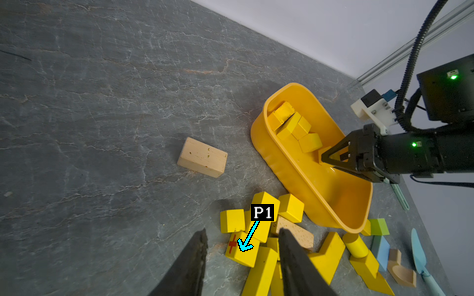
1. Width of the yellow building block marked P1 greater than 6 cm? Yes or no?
No.
